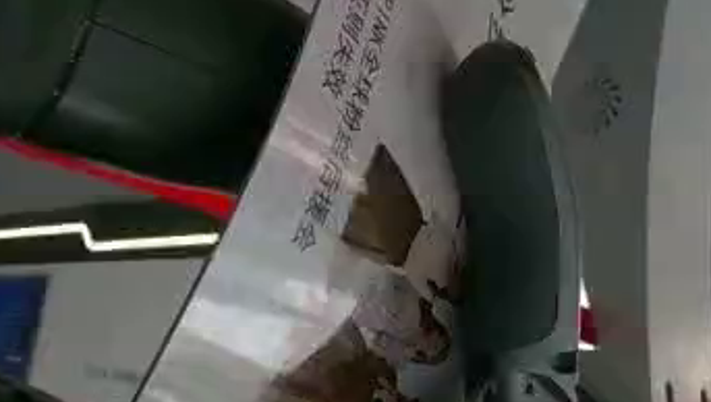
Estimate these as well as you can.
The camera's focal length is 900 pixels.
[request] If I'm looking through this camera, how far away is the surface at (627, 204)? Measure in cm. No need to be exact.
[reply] Close to 123 centimeters.
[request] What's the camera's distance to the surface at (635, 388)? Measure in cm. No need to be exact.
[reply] Maybe 114 centimeters.
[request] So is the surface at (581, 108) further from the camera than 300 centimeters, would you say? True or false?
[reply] False
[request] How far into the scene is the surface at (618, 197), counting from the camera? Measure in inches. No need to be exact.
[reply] About 49 inches.
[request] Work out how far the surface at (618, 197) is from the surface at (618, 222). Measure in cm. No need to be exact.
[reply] approx 4 centimeters
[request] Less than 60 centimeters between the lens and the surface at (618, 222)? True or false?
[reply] False
